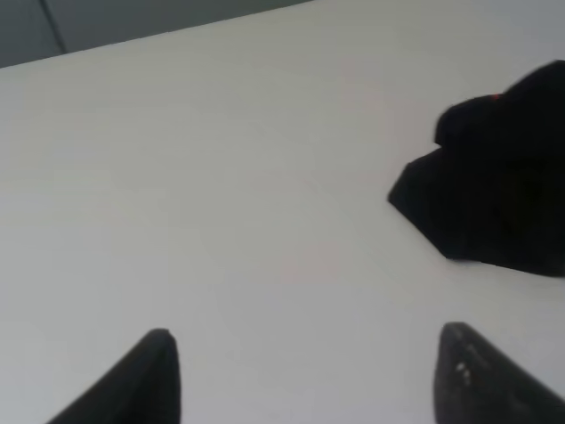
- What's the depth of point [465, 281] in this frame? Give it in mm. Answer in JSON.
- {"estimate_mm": 427}
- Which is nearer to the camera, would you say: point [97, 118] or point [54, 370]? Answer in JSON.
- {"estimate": "point [54, 370]"}
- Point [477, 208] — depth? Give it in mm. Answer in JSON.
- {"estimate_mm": 422}
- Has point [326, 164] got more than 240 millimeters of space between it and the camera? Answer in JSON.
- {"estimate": true}
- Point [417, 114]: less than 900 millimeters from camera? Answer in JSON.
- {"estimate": true}
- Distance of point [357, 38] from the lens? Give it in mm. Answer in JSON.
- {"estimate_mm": 635}
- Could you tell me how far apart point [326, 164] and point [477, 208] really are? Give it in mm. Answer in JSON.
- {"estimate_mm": 146}
